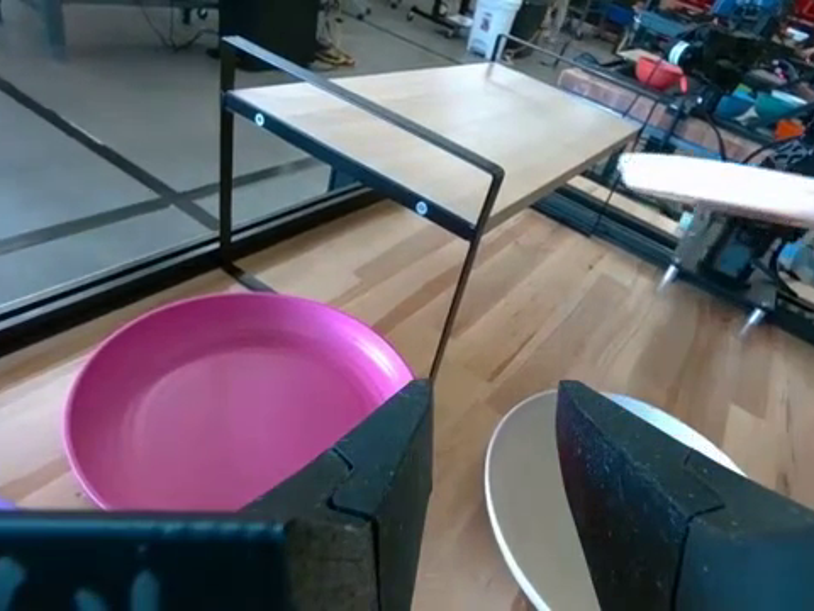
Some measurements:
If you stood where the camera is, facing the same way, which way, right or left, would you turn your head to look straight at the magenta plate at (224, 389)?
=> Left
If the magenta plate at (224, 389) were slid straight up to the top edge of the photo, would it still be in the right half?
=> No
